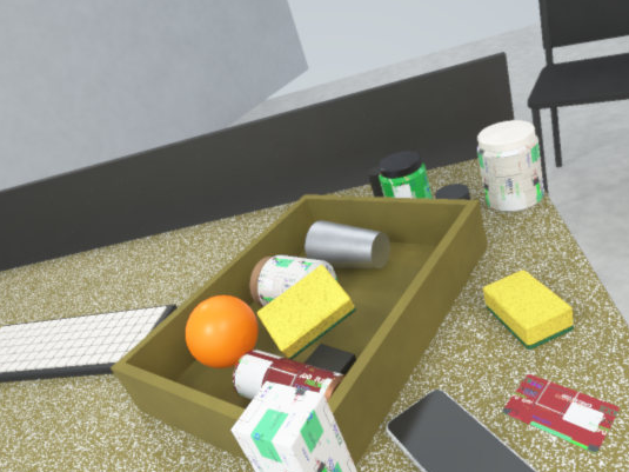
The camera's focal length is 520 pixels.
Prompt: Estimate the true distance between the keyboard located at (60, 346) and the phone located at (467, 459). Use a full sentence.
Response: The 3D distance between the keyboard located at (60, 346) and the phone located at (467, 459) comes to 63.3cm.

Prompt: What is the distance between the spot at pixel (189, 367) and the sponge located at (306, 312), measured point to point? Use a full sentence.
Response: The spot at pixel (189, 367) and the sponge located at (306, 312) sit about 21.8cm from each other.

Prompt: How far does the phone located at (467, 459) lie from the point of view of this shot? Use a full sentence.
Response: Relative to the camera, the phone located at (467, 459) sits at a depth of 45.0cm.

Prompt: Depth-wise, which is further back, the keyboard located at (60, 346) or the sponge located at (306, 312)? Use a full sentence.
Response: Between the keyboard located at (60, 346) and the sponge located at (306, 312), the more distant from the lens is the keyboard.

Prompt: what's the gap in depth from the spot at pixel (222, 378) to the spot at pixel (200, 172)
Use a full sentence.
Response: The distance from the camera to the spot at pixel (200, 172) minus the distance to the spot at pixel (222, 378) comes out to 45.6cm.

